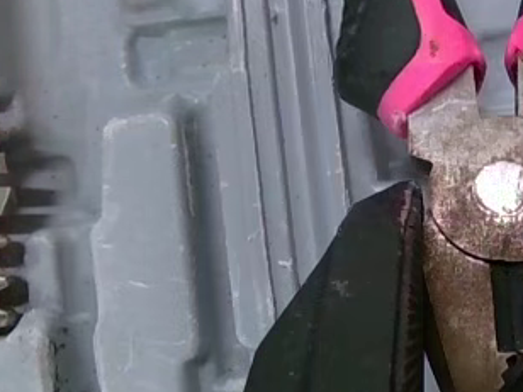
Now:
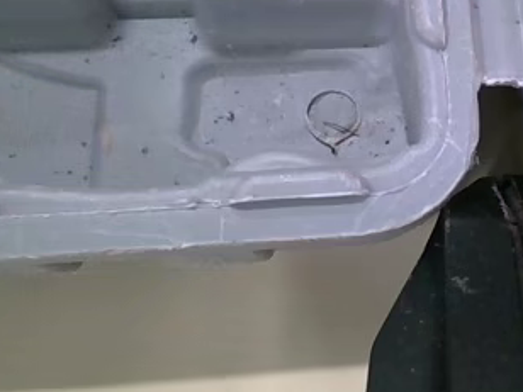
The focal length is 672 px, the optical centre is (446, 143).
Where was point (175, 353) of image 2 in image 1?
out of view
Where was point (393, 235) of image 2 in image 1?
out of view
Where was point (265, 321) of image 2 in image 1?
out of view
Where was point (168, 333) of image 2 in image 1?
out of view
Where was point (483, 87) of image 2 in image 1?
out of view
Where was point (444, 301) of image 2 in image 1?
on the gripper
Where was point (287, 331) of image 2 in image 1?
out of view
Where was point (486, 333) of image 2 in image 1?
on the gripper
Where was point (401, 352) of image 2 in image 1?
on the gripper
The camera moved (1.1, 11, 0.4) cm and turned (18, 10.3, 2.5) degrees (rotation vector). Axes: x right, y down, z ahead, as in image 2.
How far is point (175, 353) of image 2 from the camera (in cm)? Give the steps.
Same point in image 1: out of view, so can't triangulate
Depth by eye ≈ 9.1 cm
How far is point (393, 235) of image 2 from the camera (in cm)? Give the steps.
Same point in image 1: out of view, so can't triangulate
Depth by eye ≈ 7.8 cm
